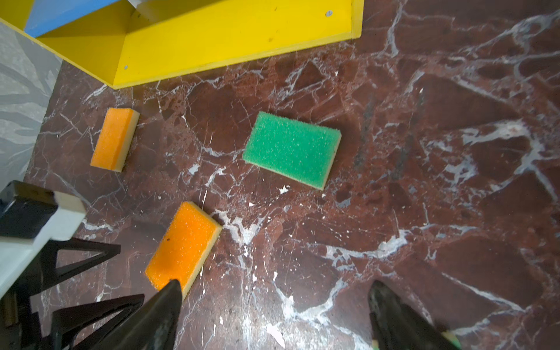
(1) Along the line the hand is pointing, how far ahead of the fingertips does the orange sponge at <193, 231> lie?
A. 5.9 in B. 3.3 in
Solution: A. 5.9 in
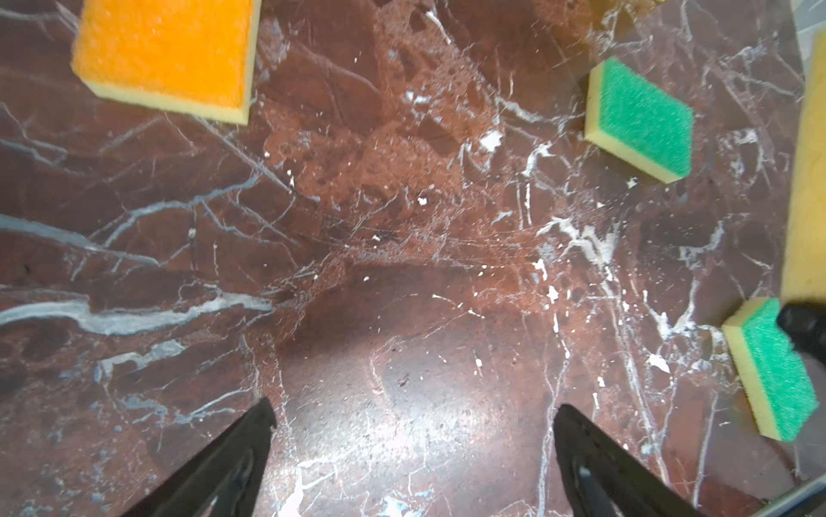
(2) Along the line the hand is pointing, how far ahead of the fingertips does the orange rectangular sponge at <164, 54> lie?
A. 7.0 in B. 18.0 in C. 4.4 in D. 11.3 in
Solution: C. 4.4 in
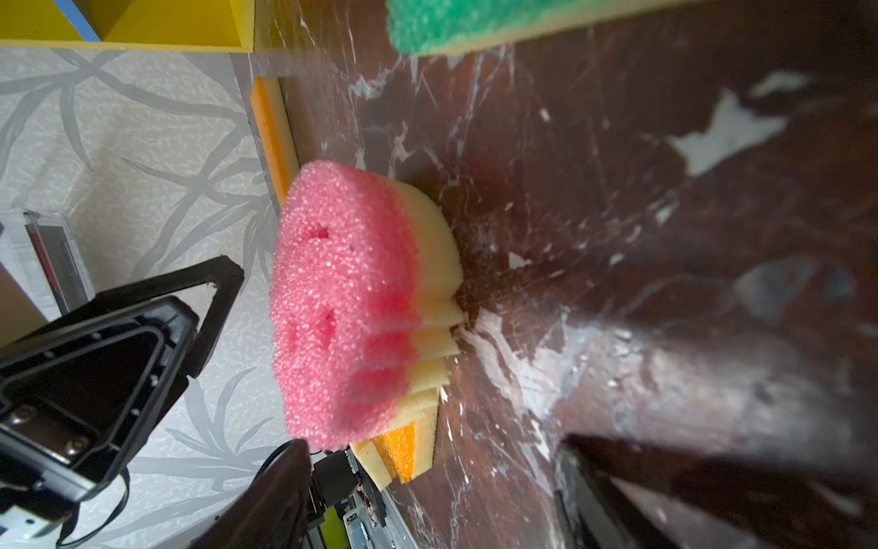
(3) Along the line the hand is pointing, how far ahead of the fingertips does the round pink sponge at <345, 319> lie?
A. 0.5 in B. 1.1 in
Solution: A. 0.5 in
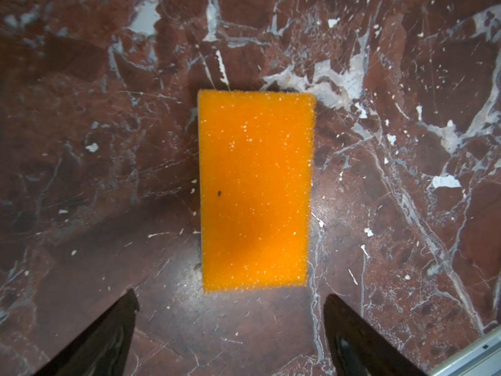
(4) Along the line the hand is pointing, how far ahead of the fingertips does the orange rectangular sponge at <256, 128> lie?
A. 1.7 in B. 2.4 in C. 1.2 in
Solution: B. 2.4 in
